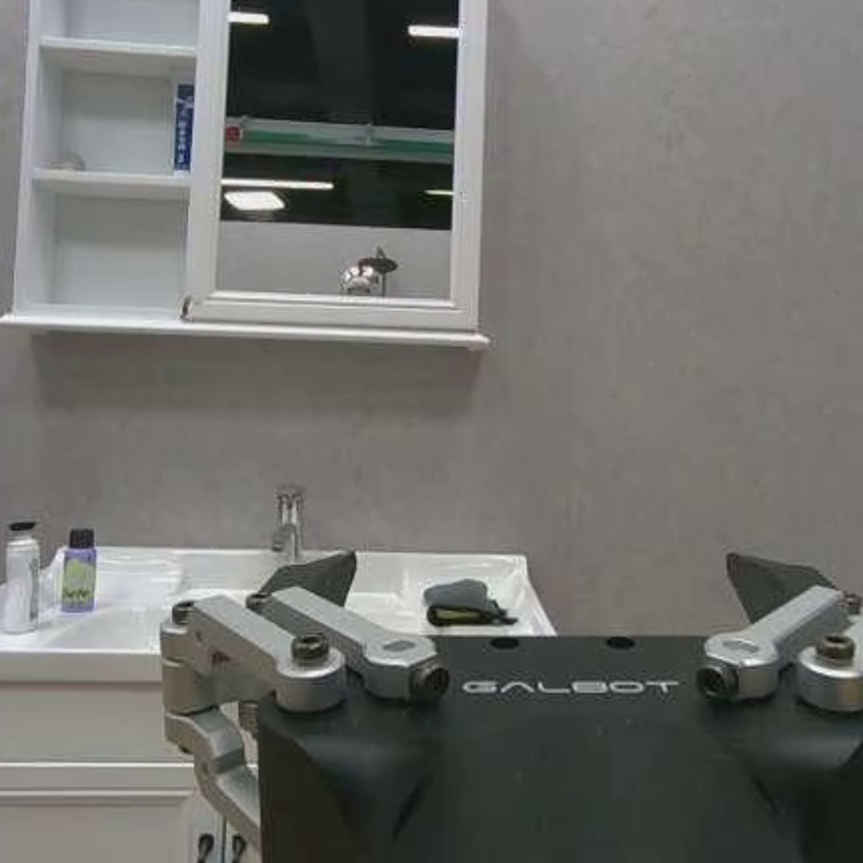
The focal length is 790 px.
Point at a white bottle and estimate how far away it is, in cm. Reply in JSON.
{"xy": [23, 547], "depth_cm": 103.5}
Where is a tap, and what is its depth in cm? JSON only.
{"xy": [289, 497], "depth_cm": 126.8}
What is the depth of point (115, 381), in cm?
133.4
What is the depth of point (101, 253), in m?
1.328
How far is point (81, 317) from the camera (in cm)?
127.6
